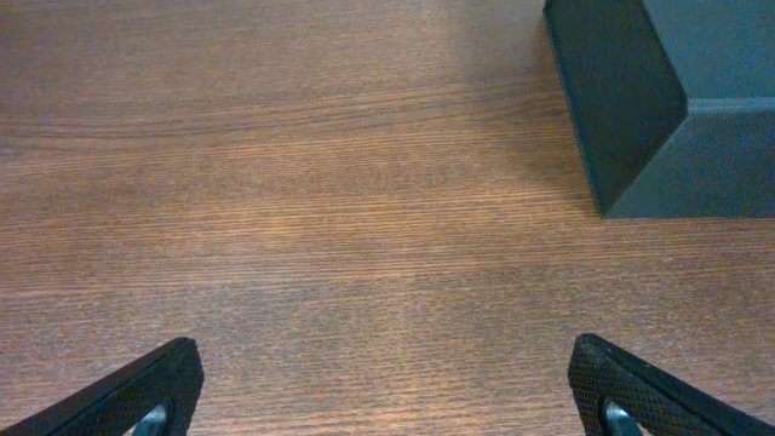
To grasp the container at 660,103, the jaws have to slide right.
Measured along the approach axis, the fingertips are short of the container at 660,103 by 9.1 cm.
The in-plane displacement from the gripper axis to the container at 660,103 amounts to 11.0 cm to the right and 4.5 cm up.
